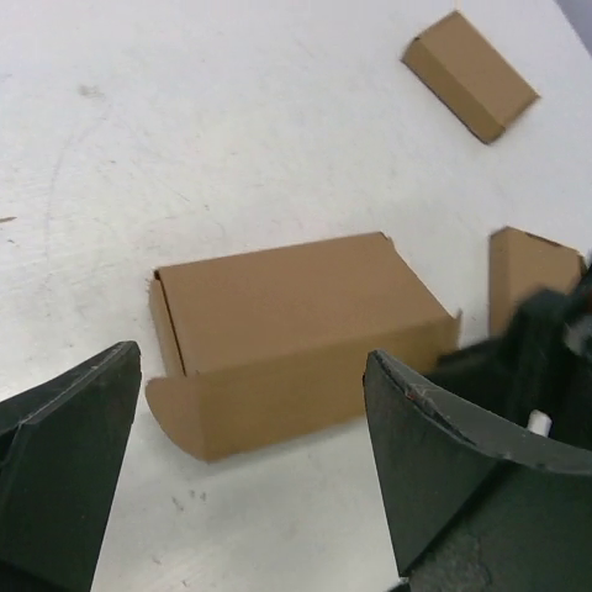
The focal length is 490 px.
<question>Seen from the wrist camera, is moving the small box at x=469, y=73 toward the paper box at x=294, y=327 a move to the right or to the left? Return JSON.</question>
<answer>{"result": "left"}</answer>
<question>If someone dragged the paper box at x=294, y=327 to the small box at x=469, y=73, would that drag bring the object closer to the camera or farther from it? Return JSON.</question>
<answer>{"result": "farther"}</answer>
<question>Should the small box at x=469, y=73 go down or up in the frame in order to reach the paper box at x=294, y=327? Return JSON.</question>
<answer>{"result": "down"}</answer>
